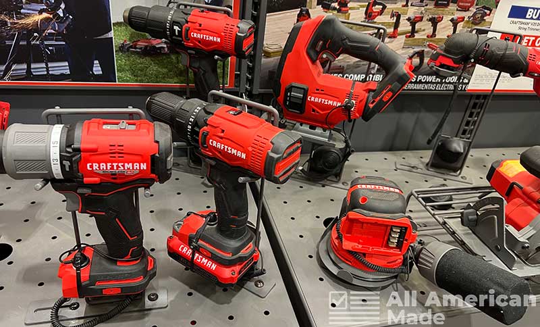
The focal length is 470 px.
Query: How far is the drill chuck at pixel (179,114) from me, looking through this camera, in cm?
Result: About 49.5cm.
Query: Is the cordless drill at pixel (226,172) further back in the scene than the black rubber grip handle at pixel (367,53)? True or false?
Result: false
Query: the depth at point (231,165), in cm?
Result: It's about 47.6cm away.
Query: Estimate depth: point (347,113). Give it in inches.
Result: Depth: 25.4in.
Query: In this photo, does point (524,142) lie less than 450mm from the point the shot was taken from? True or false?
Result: false
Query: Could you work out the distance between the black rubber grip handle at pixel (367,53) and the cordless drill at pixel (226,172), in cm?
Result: Around 28.2cm.
